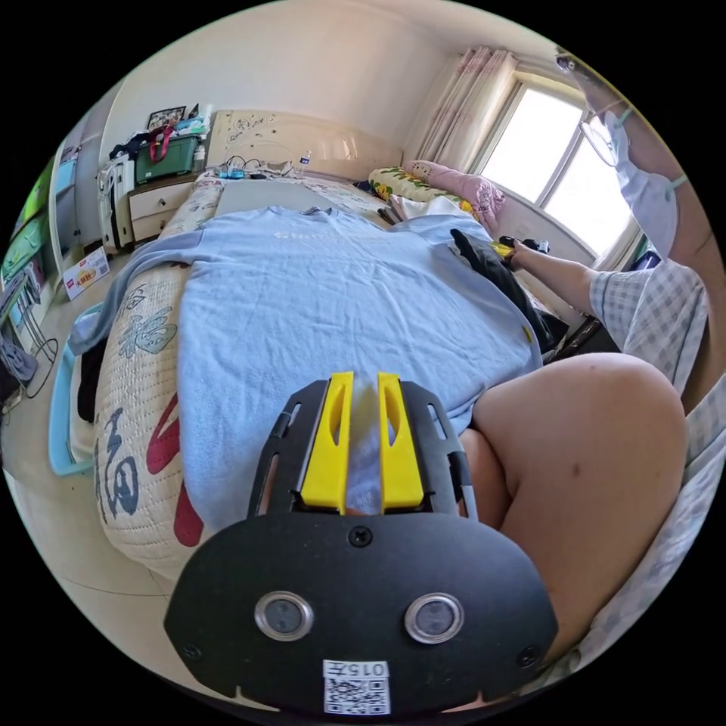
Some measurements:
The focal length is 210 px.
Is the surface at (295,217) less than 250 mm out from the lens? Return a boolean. False
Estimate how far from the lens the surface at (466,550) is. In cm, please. 4.0 cm
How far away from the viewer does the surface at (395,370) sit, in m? 0.219 m
